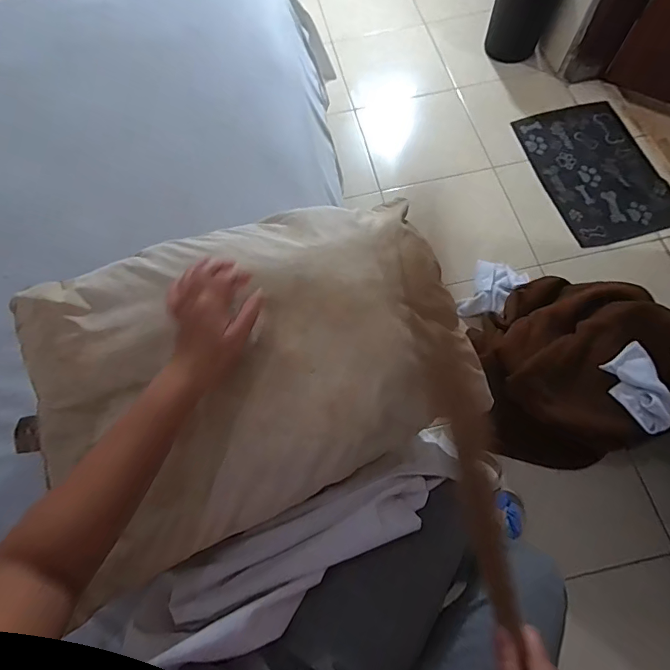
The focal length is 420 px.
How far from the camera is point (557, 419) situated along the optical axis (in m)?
0.995

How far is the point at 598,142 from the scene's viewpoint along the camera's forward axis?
4.595ft

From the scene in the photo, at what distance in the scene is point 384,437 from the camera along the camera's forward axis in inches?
20.35

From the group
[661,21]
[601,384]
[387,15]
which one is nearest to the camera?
[601,384]

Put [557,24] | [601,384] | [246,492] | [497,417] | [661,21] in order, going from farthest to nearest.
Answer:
[557,24], [661,21], [497,417], [601,384], [246,492]

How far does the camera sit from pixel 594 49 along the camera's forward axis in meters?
1.405

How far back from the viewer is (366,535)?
19.58 inches

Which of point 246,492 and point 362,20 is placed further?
point 362,20

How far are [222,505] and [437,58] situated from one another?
179.2 cm

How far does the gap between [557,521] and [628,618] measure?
0.242 m

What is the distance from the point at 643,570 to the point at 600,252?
2.736 ft

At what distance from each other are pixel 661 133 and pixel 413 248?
1.448 metres

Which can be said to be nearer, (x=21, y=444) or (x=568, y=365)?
(x=21, y=444)

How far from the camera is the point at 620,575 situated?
3.274 feet

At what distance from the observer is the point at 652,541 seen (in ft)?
3.199

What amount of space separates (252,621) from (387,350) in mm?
321

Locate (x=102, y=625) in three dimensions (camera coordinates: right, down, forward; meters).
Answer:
(-0.266, 0.331, 0.480)

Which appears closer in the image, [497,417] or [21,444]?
[21,444]

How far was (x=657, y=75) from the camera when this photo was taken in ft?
4.563

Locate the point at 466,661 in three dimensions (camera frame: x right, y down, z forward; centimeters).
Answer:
(15.4, 38.5, 50.2)

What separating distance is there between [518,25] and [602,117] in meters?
0.450

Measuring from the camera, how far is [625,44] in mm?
1381

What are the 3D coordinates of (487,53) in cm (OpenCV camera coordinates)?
(58.5, -108.2, 159.0)
